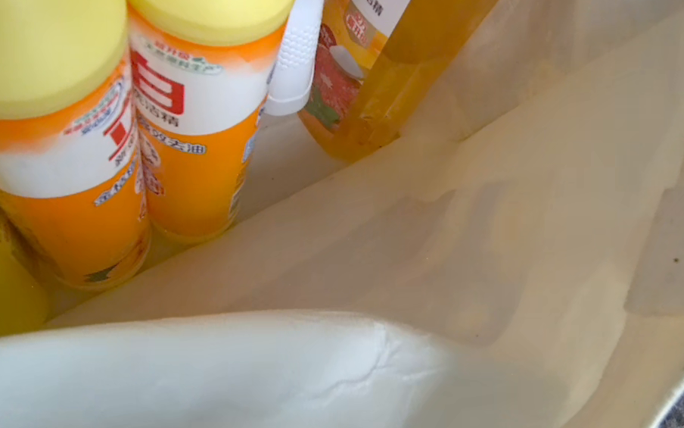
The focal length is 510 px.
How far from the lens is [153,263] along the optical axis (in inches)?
11.67

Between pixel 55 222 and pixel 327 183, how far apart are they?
184 mm

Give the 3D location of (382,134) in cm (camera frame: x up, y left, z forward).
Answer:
(5.1, -2.9, 34.7)

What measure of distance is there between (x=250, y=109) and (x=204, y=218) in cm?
9.8

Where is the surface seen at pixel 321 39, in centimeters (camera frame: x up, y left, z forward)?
(9.4, 1.0, 29.2)

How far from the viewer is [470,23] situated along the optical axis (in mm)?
249

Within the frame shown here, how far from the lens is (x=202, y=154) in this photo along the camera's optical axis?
0.206 m

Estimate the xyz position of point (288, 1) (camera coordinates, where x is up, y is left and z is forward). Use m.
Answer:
(0.058, 0.015, 0.151)

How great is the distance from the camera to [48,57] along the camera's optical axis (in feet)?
0.396

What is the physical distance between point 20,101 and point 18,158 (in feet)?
0.093

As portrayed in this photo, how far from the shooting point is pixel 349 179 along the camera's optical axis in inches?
13.60

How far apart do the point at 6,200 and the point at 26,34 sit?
7.6 centimetres

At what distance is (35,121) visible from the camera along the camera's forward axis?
132 millimetres

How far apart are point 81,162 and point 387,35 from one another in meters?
0.153

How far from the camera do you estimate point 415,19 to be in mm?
239

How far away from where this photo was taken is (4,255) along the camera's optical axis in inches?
7.92

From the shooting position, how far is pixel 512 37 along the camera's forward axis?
26.6 cm

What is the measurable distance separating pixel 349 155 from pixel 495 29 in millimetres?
129
